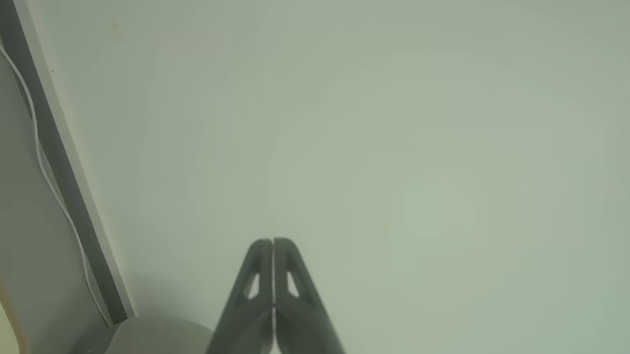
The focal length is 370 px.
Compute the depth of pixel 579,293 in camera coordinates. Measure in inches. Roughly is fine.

34

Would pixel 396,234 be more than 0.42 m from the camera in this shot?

yes

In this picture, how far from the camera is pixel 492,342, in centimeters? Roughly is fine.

93

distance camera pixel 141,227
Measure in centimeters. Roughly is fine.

78

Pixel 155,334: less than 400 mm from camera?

no

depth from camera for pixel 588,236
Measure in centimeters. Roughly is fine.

81

